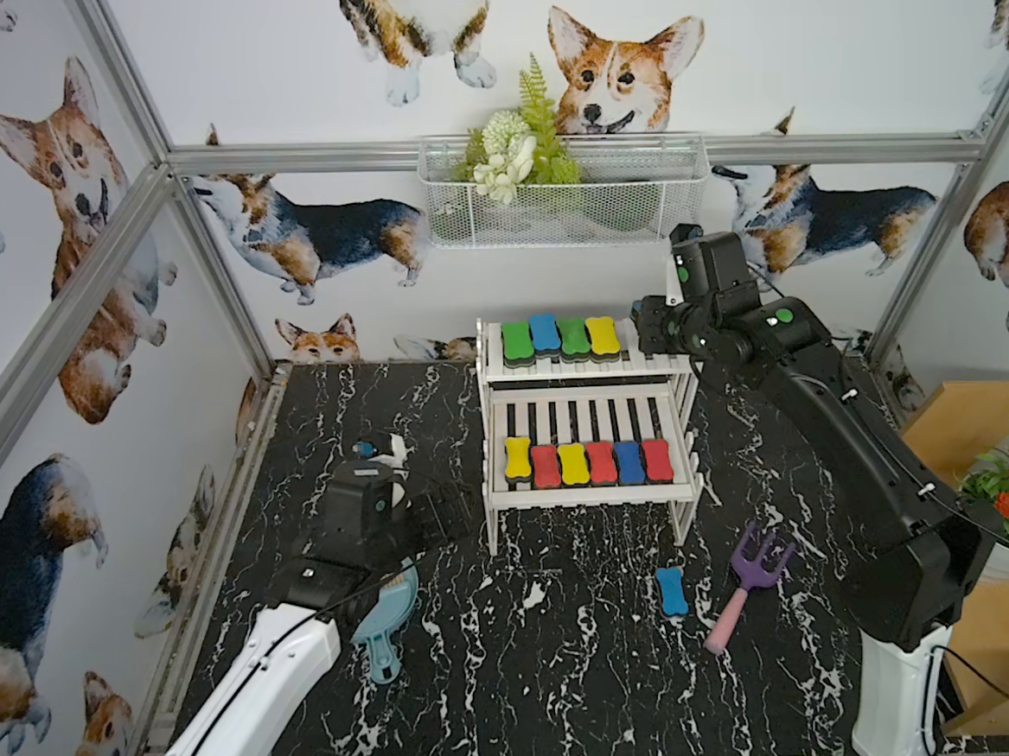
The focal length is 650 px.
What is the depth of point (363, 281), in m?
1.132
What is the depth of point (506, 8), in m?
0.826
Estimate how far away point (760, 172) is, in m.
1.002
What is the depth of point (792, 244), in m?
1.107
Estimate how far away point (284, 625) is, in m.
0.531
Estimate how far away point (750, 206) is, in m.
1.047
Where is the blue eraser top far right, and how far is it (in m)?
(673, 601), 0.914 m
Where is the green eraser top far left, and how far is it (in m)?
(516, 344), 0.869 m
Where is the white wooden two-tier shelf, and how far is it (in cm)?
(567, 422), 97.9 cm
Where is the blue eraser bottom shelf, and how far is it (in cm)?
(630, 470), 89.6 cm
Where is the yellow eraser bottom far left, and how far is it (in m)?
(517, 448), 0.931 m
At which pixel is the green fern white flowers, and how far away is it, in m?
(507, 146), 0.814 m
